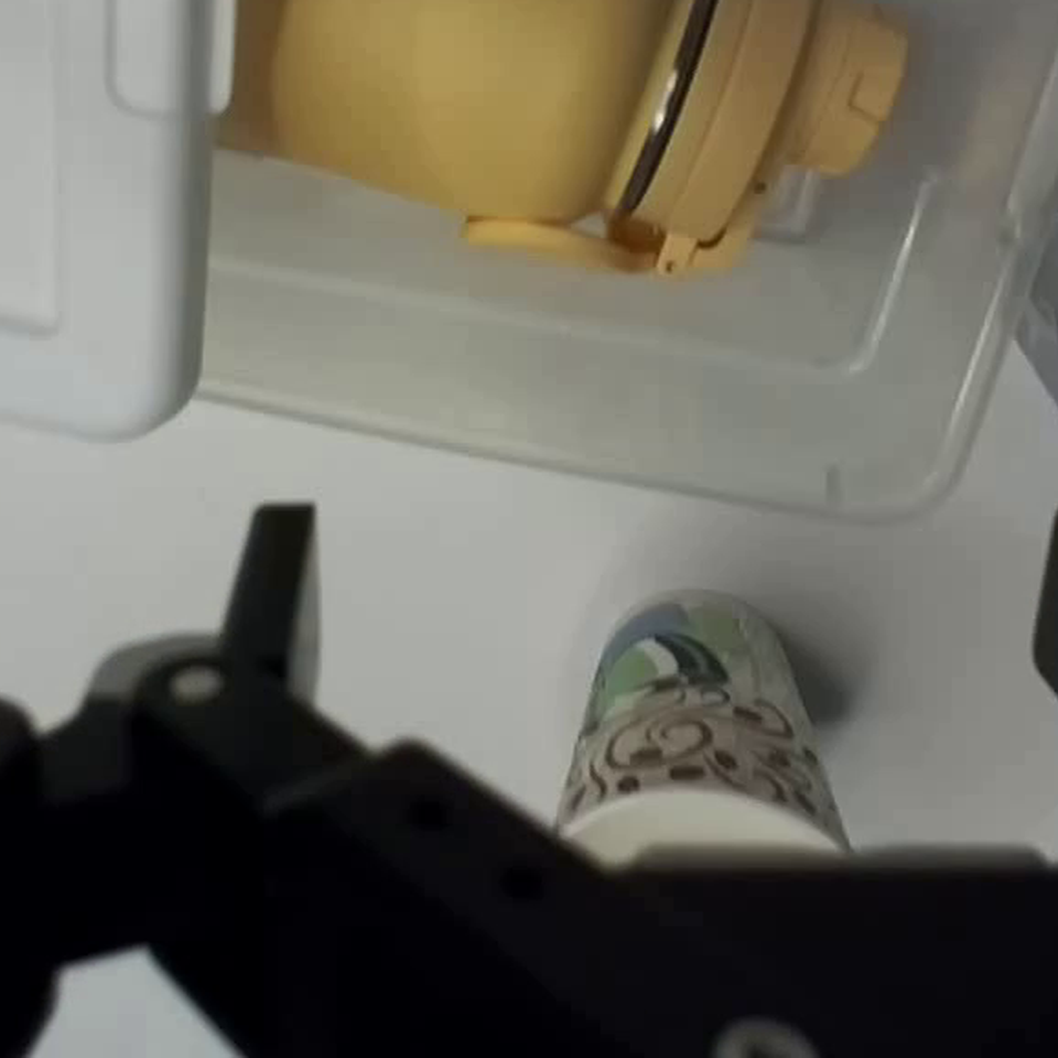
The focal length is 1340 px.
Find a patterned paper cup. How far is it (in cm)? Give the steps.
Pixel: (698, 731)
Endpoints: (578, 730), (810, 718)
Size in pixels = √((810 - 578)² + (730 - 718)²) = 232 px
Real size ≈ 6.1 cm
Distance from the camera = focal length × real size / size in pixels = 1340 × 6.1 / 232 = 35.2 cm
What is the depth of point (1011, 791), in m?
0.424
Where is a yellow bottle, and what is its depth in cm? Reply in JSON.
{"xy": [485, 6], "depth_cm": 26.8}
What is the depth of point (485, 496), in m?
0.413
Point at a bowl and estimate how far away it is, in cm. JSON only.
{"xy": [628, 388], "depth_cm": 38.8}
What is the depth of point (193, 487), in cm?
43.0
